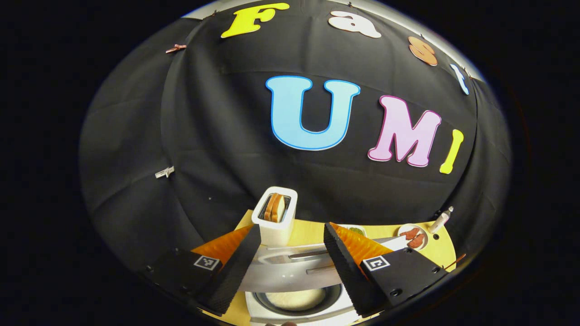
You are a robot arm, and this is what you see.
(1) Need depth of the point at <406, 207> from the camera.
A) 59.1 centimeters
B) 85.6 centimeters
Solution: A) 59.1 centimeters
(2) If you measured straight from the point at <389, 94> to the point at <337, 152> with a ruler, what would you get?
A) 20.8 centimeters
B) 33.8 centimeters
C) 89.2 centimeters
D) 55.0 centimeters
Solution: B) 33.8 centimeters
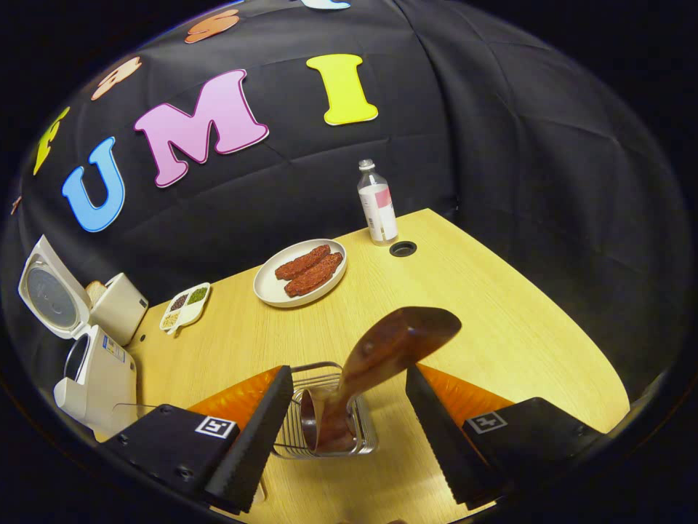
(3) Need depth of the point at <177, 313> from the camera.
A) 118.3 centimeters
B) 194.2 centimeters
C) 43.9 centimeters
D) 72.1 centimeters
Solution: C) 43.9 centimeters
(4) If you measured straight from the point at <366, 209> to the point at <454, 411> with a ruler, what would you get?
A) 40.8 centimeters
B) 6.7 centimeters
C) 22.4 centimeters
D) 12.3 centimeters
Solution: A) 40.8 centimeters
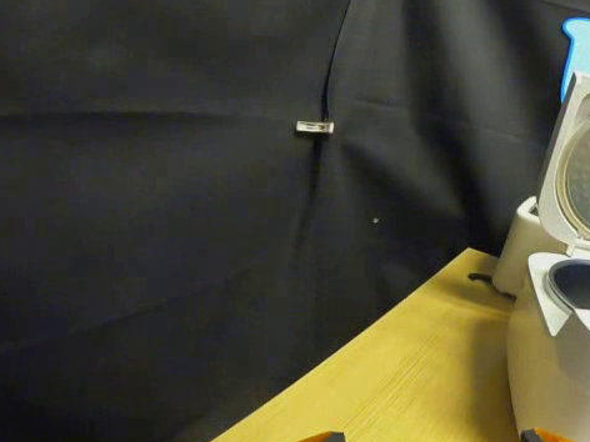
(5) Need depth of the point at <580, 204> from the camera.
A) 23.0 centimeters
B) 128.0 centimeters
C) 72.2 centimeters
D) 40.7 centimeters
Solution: D) 40.7 centimeters
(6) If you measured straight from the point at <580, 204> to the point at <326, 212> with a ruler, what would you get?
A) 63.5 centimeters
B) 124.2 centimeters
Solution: A) 63.5 centimeters
